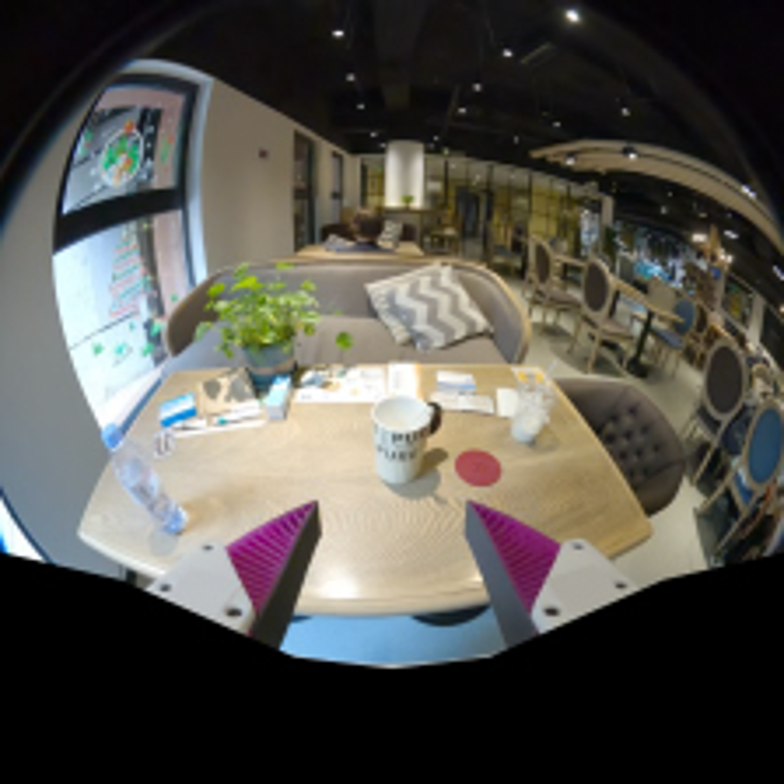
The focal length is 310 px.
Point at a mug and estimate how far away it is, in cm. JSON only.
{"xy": [407, 435], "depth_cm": 43.8}
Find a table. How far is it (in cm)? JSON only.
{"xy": [369, 544], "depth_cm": 41.4}
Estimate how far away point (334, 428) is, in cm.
62.5
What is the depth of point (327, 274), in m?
1.58
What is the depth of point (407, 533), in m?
0.43
